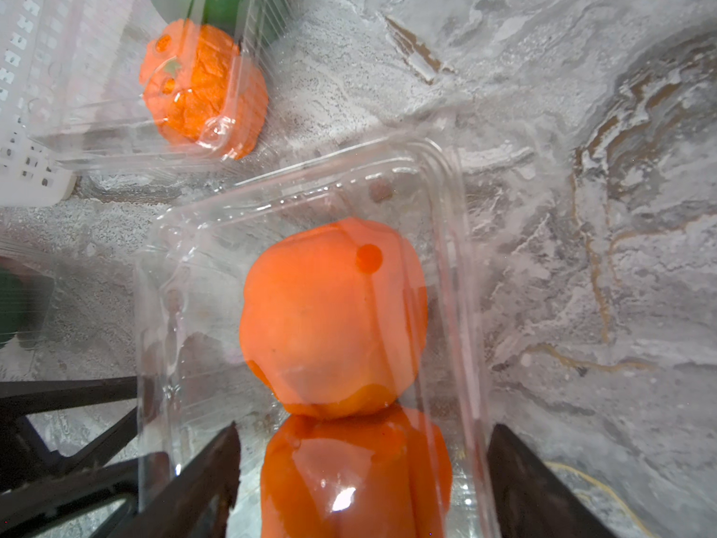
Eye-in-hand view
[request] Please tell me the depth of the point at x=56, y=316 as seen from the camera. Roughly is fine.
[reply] The camera is 25 centimeters from the point at x=56, y=316.
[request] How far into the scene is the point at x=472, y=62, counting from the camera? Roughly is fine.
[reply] 16 centimeters from the camera.
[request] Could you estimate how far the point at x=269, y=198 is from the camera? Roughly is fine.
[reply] Somewhere near 19 centimeters.
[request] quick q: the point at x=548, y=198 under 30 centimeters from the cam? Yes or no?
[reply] Yes
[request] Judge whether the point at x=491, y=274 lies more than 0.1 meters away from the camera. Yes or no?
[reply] Yes
